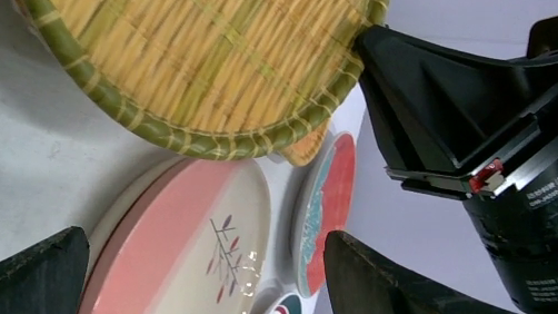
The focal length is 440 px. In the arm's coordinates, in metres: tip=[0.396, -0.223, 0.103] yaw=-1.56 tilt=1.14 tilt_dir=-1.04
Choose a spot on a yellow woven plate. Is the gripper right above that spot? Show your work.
Yellow woven plate: at (206, 29)
Where the gripper would land: (29, 190)
Error right in the picture ~ 0.056 m
Error up in the picture ~ 0.063 m
Picture right, in the arm's axes = (cos(yaw), sin(yaw)) = (cos(-1.56), sin(-1.56)) = (0.011, -1.000)
Picture up, in the arm's axes = (-sin(yaw), cos(yaw)) = (1.000, 0.011)
Move = error right * picture right + error up * picture up = 0.056 * (0.011, -1.000) + 0.063 * (1.000, 0.011) = (0.064, -0.055) m
Goal = tip + move = (0.396, -0.223) + (0.064, -0.055) = (0.460, -0.278) m
Length of the move = sqrt(0.064**2 + (-0.055)**2) = 0.084 m
Lined up (within 0.02 m)? 0.084 >= 0.02, so no
